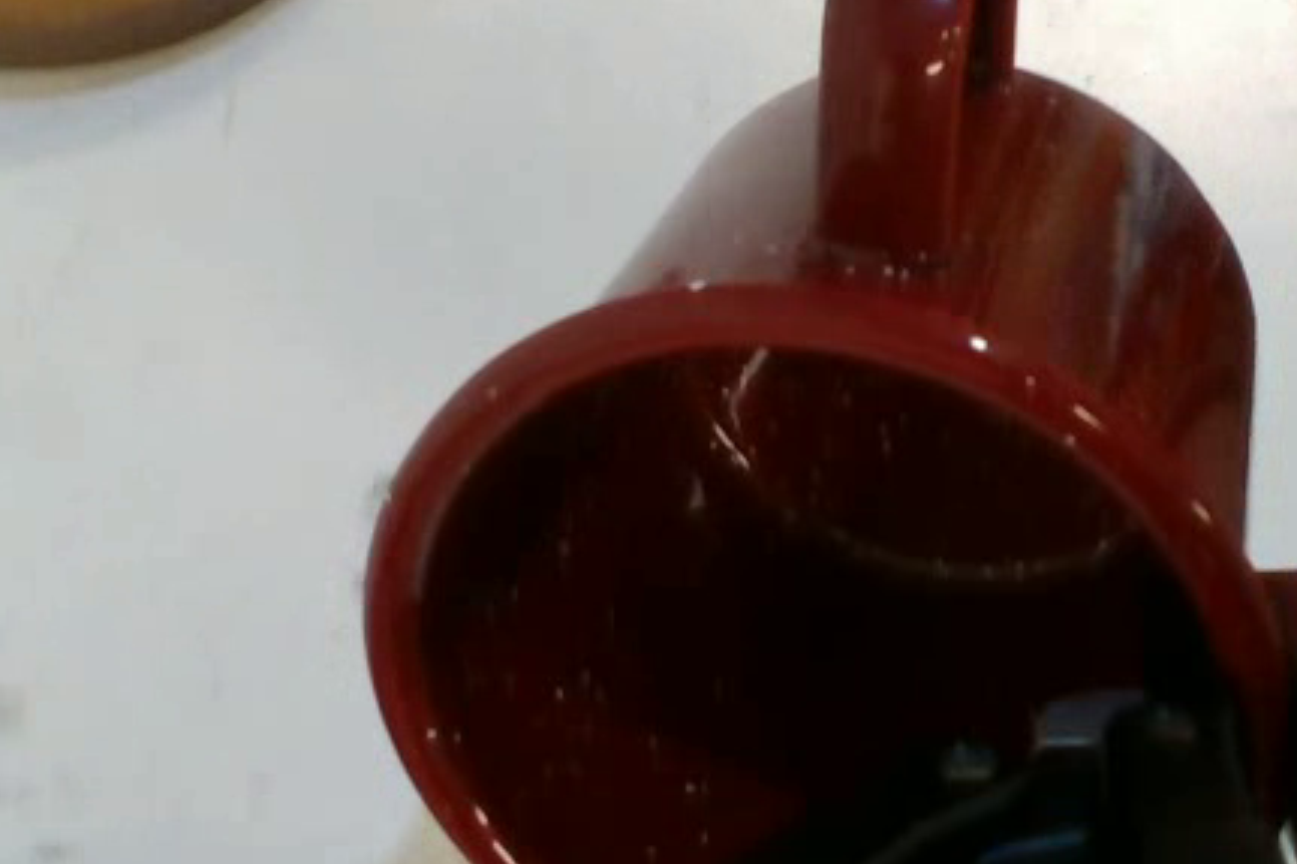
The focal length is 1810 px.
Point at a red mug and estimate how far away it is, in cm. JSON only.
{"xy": [853, 492], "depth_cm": 23.5}
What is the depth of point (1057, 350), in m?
0.149
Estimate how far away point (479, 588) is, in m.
0.189
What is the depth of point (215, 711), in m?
0.310
